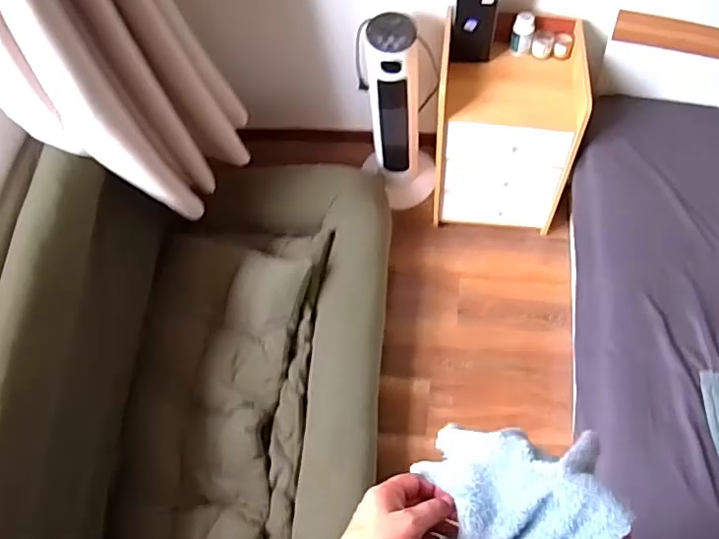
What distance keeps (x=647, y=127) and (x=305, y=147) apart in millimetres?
938

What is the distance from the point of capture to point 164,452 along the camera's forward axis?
1.36m

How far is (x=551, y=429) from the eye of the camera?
142.7 cm

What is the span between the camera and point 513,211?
1596 millimetres

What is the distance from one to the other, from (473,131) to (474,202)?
0.28 meters

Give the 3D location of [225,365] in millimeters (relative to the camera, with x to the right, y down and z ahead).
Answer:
(-328, 230, 1440)

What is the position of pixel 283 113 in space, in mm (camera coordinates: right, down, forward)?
(-209, -419, 1597)

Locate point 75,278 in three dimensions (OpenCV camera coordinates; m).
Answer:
(-0.606, 0.013, 1.190)

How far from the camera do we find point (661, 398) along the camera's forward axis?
3.497ft

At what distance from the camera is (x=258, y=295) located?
145.7 centimetres

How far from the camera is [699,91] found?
4.153 feet

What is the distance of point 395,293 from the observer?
1.70m

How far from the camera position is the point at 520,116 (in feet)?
4.36

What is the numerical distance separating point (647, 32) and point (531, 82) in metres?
0.30

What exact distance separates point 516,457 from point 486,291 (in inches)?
47.12

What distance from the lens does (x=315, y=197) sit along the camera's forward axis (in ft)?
5.29

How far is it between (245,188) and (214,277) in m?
0.25

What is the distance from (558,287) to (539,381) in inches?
11.33
